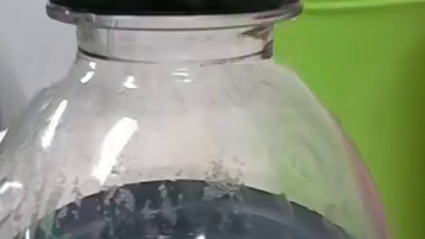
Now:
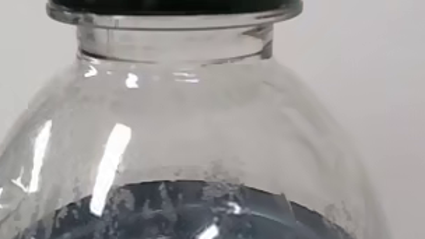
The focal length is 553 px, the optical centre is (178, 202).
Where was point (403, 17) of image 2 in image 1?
out of view
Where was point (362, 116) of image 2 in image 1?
out of view
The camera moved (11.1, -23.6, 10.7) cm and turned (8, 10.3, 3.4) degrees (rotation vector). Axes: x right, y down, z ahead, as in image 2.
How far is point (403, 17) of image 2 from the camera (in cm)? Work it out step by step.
Same point in image 1: out of view, so can't triangulate
Depth by eye ≈ 22.6 cm
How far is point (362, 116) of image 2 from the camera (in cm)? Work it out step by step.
Same point in image 1: out of view, so can't triangulate
Depth by eye ≈ 25.3 cm
